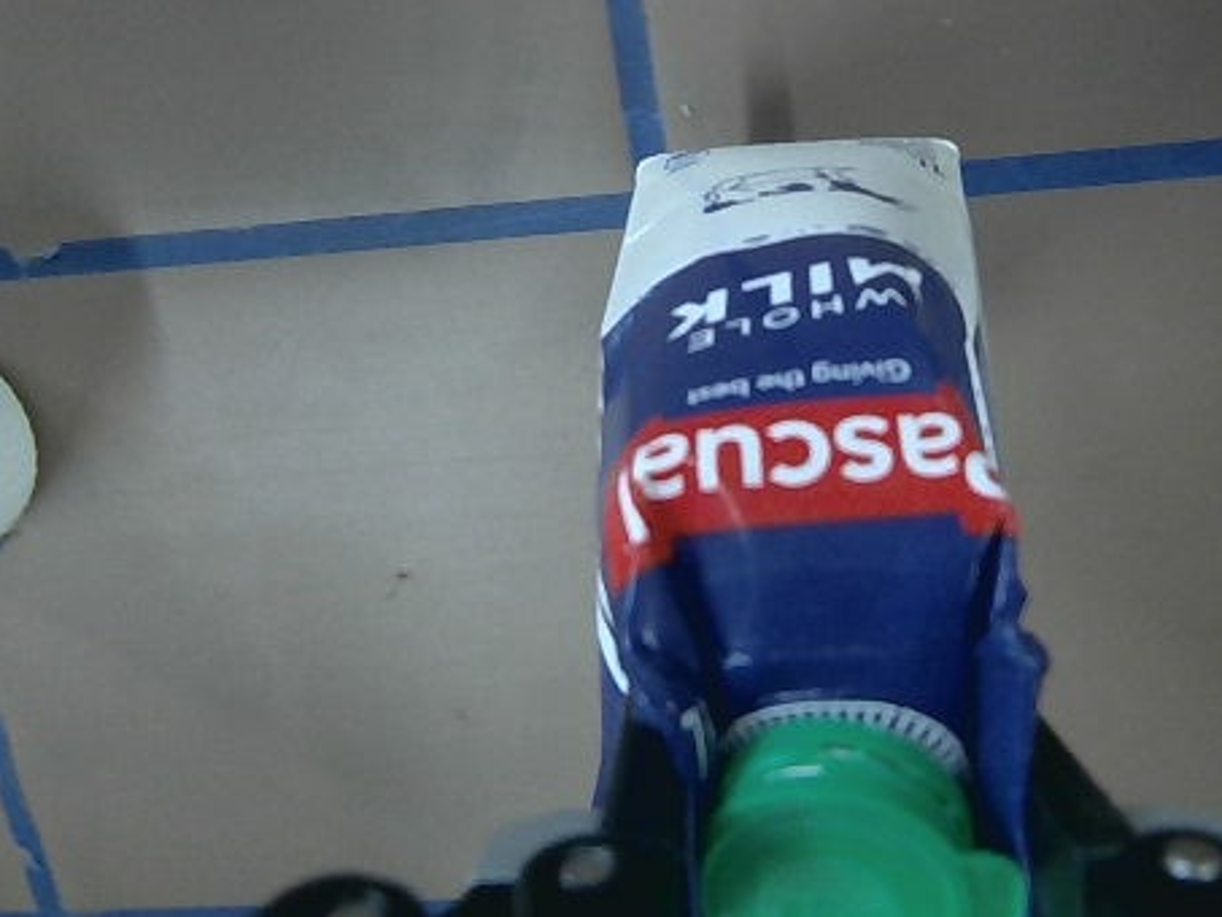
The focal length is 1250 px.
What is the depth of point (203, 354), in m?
0.366
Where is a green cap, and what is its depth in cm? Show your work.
Pixel: (842, 840)
Endpoints: (710, 833), (972, 833)
Apparent span = 972 − 710 = 262 px
Real span ≈ 2.6 cm
Distance from the camera = focal length × real span ÷ apparent span = 1250 × 2.6 ÷ 262 = 12.4 cm
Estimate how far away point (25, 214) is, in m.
0.356
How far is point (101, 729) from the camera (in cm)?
41.0
